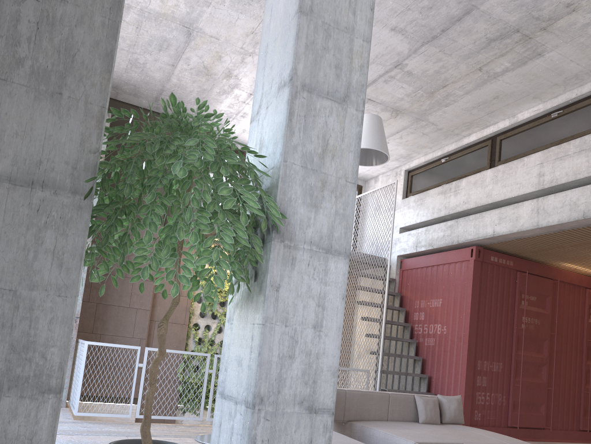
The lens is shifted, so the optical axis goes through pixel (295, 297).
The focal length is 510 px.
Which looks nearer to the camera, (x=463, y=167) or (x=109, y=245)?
(x=109, y=245)

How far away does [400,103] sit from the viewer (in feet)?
25.6

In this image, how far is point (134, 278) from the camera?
2.45m

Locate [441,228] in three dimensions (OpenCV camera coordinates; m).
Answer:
(2.57, -1.22, 8.88)

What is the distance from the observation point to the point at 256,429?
2.13 metres

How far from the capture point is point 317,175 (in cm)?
233

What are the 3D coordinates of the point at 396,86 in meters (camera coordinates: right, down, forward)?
(1.46, -3.07, 7.34)

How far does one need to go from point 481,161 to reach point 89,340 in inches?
280

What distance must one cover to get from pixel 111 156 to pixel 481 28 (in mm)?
5375

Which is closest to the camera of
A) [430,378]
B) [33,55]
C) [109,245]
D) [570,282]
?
[33,55]

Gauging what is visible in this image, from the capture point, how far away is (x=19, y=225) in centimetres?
177

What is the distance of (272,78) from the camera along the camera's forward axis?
252cm

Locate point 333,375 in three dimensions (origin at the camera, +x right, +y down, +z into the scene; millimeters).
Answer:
(173, 352, 2315)

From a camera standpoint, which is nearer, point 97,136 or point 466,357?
point 97,136

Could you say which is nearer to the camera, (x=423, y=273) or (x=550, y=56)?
(x=550, y=56)

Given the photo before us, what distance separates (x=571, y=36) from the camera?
5.89m

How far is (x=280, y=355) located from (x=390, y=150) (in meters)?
8.17

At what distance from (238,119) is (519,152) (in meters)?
4.69

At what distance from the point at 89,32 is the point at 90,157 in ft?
1.56

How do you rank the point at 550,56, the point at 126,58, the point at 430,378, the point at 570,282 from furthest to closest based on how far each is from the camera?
the point at 570,282
the point at 430,378
the point at 126,58
the point at 550,56

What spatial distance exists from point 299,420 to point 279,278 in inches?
24.6

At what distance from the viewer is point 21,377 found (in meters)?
1.75

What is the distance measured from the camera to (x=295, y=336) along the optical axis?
7.34 feet
